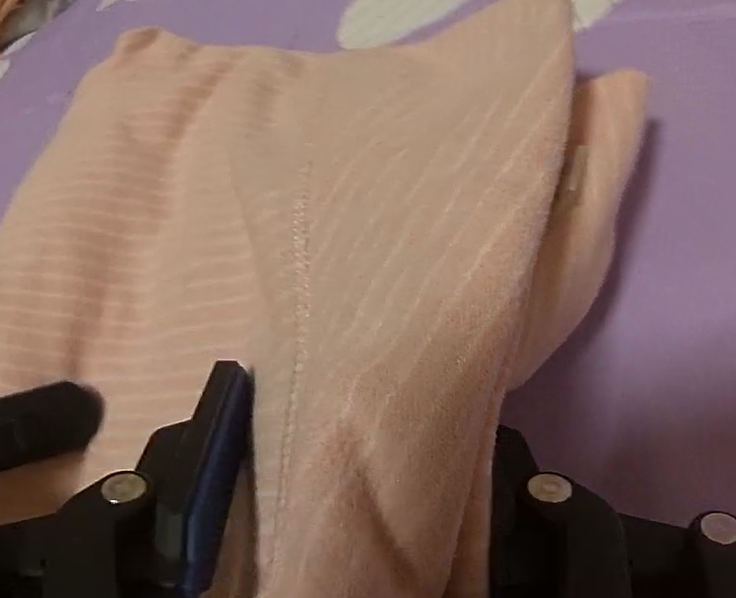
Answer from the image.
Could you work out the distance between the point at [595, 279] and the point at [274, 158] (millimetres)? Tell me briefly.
Straight line: 83 mm.

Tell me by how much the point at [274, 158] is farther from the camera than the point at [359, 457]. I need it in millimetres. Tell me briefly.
59 mm more distance.

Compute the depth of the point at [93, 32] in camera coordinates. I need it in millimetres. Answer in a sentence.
It's about 362 mm away.

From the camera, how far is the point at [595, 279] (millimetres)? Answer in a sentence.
I'd estimate 120 mm.

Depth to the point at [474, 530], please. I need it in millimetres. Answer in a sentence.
That's 77 mm.

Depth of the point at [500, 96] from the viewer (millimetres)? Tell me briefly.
121 mm or so.

